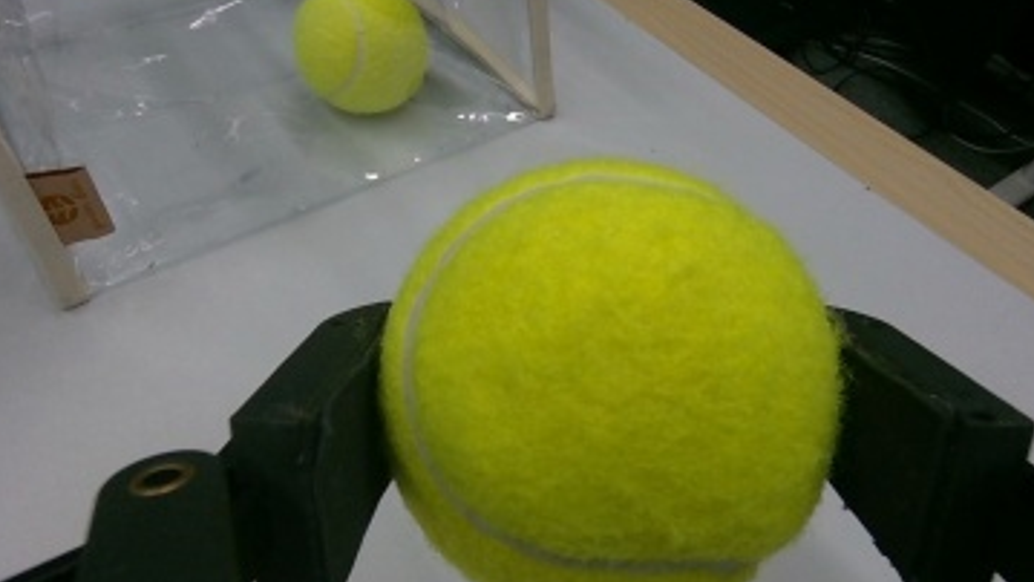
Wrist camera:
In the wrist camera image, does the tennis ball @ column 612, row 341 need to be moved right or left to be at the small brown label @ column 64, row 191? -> Left
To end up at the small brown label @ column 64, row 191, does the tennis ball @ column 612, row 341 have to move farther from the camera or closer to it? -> Farther
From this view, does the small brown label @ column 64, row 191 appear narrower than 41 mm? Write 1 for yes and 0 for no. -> 1
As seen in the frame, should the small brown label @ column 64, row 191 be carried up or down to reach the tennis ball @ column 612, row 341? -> Down
